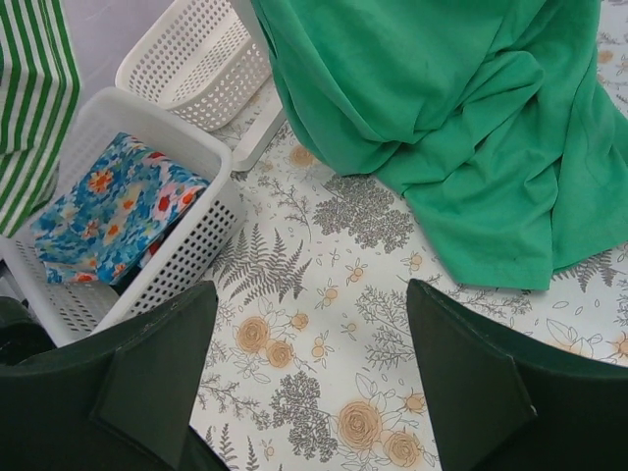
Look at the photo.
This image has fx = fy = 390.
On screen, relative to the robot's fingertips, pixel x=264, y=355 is lower.
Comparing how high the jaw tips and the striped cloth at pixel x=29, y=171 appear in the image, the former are lower.
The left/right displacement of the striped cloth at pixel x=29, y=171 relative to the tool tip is 253 mm to the left.
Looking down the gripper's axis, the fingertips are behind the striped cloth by 183 mm.
